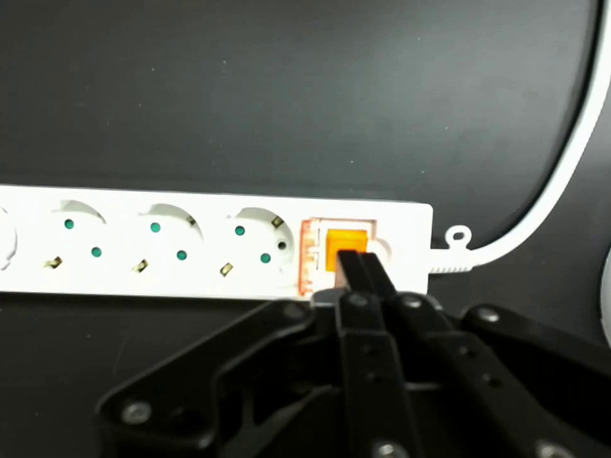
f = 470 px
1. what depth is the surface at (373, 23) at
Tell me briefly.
Close to 10.0 inches.
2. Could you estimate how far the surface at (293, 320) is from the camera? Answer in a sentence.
The camera is 4.6 inches from the surface at (293, 320).
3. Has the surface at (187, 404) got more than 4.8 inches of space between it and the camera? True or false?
false
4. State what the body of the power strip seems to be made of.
It seems to be made of plastic.
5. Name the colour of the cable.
The cable is white.
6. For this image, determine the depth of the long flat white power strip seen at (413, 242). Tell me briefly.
About 8.9 inches.
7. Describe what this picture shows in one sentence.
A black robotic gripper reaches toward the orange switch of a white power strip lying on a dark surface.
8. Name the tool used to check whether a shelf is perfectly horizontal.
A spirit level
